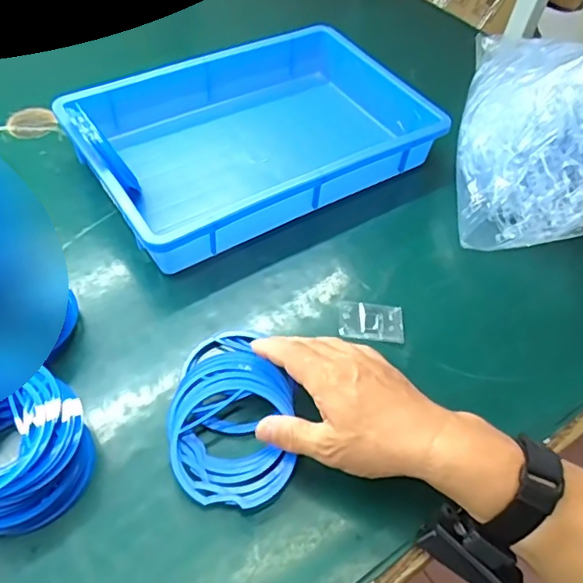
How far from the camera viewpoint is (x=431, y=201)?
605 millimetres

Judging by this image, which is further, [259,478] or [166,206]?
[166,206]

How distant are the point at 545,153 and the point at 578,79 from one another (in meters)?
0.082

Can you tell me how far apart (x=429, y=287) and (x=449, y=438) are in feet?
0.669

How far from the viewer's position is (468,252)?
0.562 metres

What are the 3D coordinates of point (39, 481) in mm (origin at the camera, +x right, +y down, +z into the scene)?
(-172, 129, 377)

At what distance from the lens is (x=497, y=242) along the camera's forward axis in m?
0.561

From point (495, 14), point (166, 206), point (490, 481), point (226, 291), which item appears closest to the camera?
point (490, 481)

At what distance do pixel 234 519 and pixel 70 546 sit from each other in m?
0.112

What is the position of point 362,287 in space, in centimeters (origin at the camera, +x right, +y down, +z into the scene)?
(6.8, -0.3, 52.8)

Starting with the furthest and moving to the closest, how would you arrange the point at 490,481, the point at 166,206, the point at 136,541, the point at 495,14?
the point at 495,14 → the point at 166,206 → the point at 136,541 → the point at 490,481

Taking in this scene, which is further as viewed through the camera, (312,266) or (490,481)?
(312,266)

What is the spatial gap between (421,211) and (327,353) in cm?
25.0

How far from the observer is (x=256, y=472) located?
0.411m

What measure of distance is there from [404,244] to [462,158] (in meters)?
0.125

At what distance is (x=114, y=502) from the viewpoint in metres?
0.395

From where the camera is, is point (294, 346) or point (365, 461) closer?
point (365, 461)

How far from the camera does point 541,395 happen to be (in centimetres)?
47.4

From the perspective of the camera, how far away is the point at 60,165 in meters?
0.619

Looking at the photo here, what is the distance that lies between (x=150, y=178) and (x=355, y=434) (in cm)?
37.6

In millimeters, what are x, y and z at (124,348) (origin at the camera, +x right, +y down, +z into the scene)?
(-145, 49, 479)

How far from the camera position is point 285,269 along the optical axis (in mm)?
546

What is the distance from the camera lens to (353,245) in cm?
56.6
